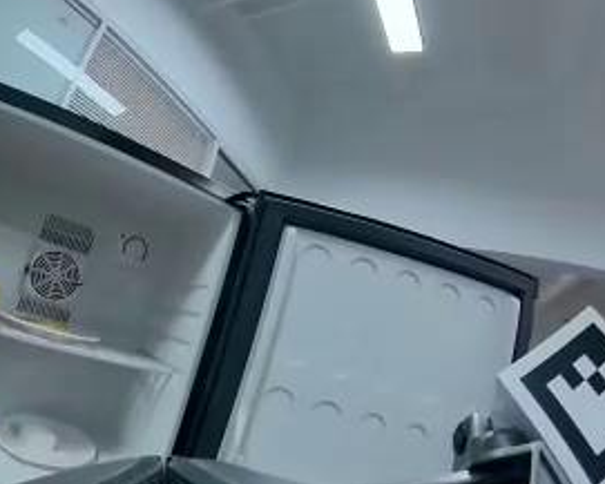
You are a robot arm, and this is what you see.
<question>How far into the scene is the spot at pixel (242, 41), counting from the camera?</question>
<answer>Roughly 260.9 cm</answer>
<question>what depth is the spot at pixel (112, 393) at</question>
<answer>Roughly 47.5 cm</answer>
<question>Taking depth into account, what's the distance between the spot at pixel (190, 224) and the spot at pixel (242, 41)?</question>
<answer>Roughly 266.8 cm</answer>
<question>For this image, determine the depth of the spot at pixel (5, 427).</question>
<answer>Roughly 28.7 cm</answer>
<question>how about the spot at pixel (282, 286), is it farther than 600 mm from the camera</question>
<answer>No</answer>
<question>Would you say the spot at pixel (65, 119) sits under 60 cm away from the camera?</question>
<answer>Yes</answer>
